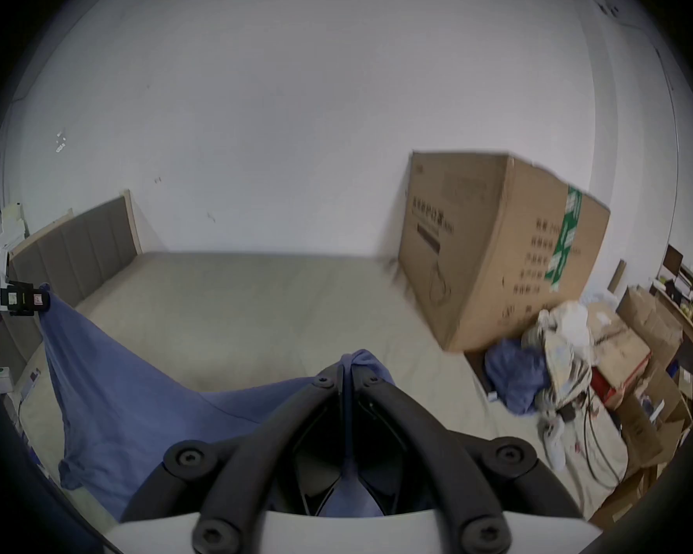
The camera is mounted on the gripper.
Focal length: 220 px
Operator: How long would a straight line from the spot at pixel (526, 311) to the spot at pixel (467, 135) be (mm)? Use a full sentence.
Robot: The direct distance between the spot at pixel (526, 311) and the spot at pixel (467, 135) works out to 808 millimetres.
Operator: How long would a straight line from the spot at pixel (178, 197) to the spot at pixel (217, 356) be (mm)? Use a full sentence.
Robot: The direct distance between the spot at pixel (178, 197) and the spot at pixel (217, 356) works out to 889 millimetres.
Operator: How long would a straight line from the spot at pixel (179, 336) to the spot at pixel (332, 347) be (mm)? Use a full sentence.
Robot: The direct distance between the spot at pixel (179, 336) and the spot at pixel (332, 347) works out to 437 millimetres.
